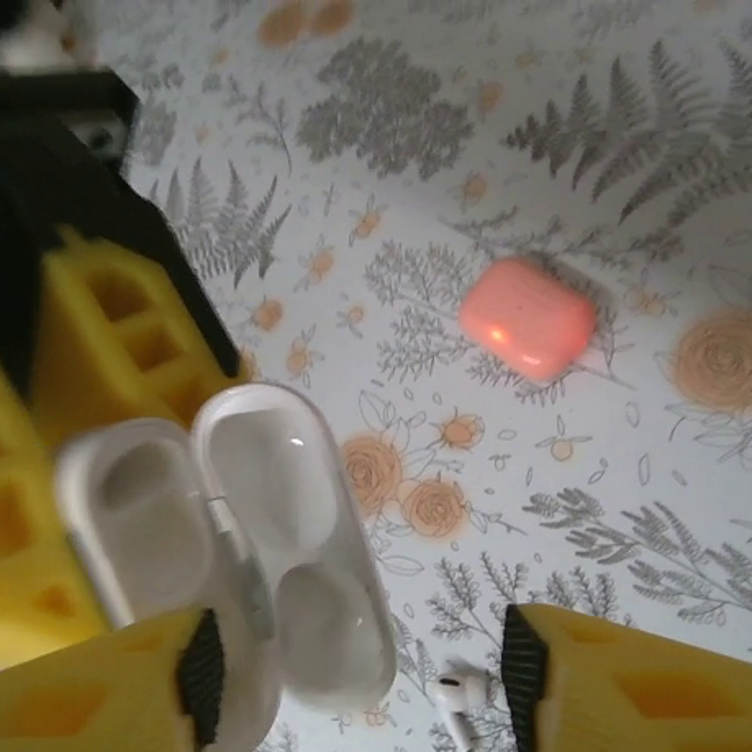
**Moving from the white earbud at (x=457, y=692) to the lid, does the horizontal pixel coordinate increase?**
no

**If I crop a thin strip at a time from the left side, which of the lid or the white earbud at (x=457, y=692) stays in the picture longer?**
the white earbud

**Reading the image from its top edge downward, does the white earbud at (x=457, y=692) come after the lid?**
yes

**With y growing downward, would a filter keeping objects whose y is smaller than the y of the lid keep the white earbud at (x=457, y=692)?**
no

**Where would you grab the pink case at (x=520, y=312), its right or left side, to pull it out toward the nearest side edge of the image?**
right

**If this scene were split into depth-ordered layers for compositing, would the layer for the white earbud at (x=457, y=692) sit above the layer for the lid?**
no

